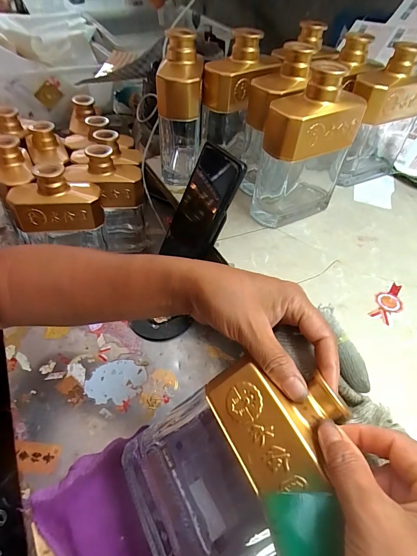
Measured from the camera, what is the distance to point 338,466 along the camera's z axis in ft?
0.60

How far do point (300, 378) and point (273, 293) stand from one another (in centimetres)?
6.4

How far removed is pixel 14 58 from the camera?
0.72 metres

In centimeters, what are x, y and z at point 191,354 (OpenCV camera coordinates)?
(-2.2, 10.1, 42.7)

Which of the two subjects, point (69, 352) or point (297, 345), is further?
point (69, 352)

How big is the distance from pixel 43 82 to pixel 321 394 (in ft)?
2.73

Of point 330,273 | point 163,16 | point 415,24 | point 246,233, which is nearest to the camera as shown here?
point 330,273

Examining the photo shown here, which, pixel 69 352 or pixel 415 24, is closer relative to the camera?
pixel 69 352

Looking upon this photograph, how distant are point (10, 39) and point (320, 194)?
82.0 cm

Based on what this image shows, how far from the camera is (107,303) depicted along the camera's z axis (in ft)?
0.94

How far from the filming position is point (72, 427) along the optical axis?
35.2 centimetres

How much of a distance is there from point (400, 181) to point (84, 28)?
0.93 metres

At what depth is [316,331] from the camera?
238 millimetres

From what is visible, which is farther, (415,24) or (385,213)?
(415,24)

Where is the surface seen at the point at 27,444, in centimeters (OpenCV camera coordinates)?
(-18.8, 17.3, 33.5)

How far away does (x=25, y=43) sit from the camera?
750mm

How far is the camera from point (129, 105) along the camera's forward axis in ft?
2.73

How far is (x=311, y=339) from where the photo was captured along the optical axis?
0.790 ft

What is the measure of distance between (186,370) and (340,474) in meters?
0.26

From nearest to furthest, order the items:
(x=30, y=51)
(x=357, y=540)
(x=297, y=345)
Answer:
1. (x=357, y=540)
2. (x=297, y=345)
3. (x=30, y=51)

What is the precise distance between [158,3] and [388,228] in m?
0.91

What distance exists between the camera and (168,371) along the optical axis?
1.342 feet

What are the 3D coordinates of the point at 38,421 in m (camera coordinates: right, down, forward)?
(-0.185, 0.157, 0.351)
